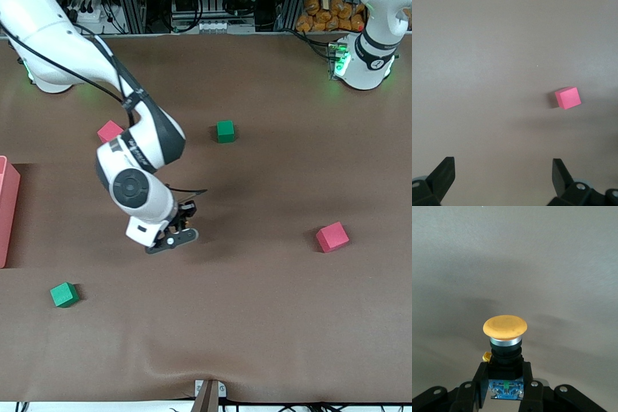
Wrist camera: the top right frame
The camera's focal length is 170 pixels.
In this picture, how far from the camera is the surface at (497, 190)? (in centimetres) Its depth is about 65.7 cm.
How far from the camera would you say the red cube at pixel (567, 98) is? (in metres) 0.557 m or so.
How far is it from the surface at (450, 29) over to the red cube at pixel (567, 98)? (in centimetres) 46.6 cm
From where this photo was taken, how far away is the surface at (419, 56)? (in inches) I'd say 22.8 in.
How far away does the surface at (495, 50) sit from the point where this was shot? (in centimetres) It's roughly 58.7 cm from the lens.
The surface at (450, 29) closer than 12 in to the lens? No.
